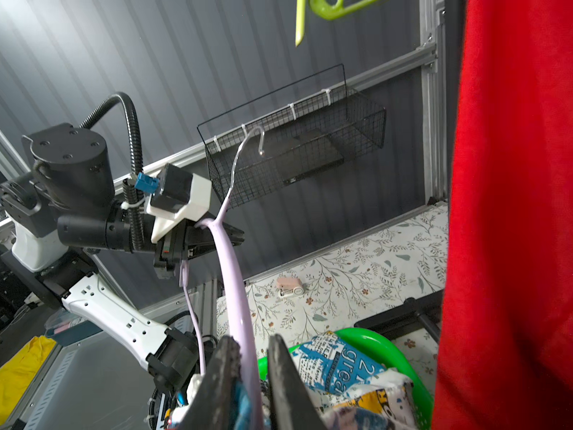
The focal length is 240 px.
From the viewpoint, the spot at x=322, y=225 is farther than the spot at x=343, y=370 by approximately 432 millimetres.
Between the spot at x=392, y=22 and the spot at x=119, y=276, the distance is 949 millimetres.
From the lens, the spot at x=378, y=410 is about 264 millimetres away.
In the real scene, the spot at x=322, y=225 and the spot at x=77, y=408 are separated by 762 millimetres, point to point.
